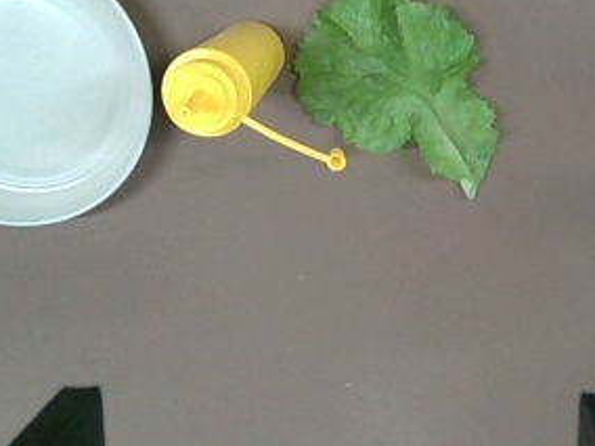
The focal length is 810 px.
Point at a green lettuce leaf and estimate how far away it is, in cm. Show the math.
Pixel: (384, 59)
Edges: (309, 30), (492, 122)
Apparent span = sqrt((492 - 309)^2 + (122 - 30)^2) = 205 px
True span ≈ 14.0 cm
Depth = focal length * true span / apparent span = 810 * 14.0 / 205 = 55.3 cm
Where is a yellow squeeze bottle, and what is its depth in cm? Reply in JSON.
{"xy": [212, 91], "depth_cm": 41.1}
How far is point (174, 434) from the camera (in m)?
0.632
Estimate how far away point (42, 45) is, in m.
0.549
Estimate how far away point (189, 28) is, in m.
0.553
